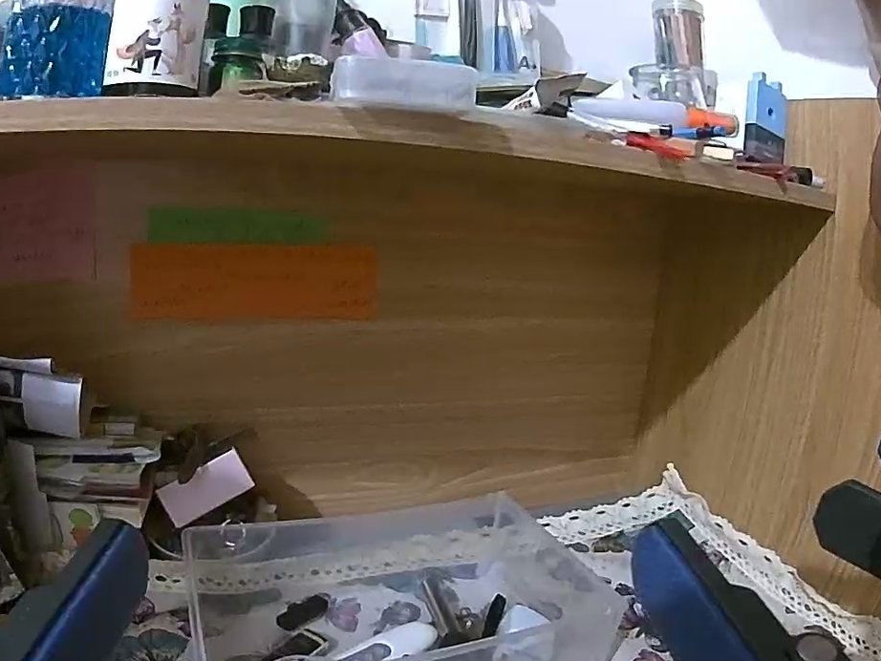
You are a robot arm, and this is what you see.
[request] I'm curious how long the orange sticky note seen at (176, 281) is.
Options: 20.7 cm | 12.0 cm
[reply] 20.7 cm
[request] What's the camera depth reading for the orange sticky note seen at (176, 281)?
Options: 45.1 cm | 92.4 cm | 132.3 cm | 64.6 cm
[reply] 45.1 cm
[request] How much jaw opening does the orange sticky note seen at (176, 281) require?
Options: 6.1 cm | 12.1 cm
[reply] 6.1 cm
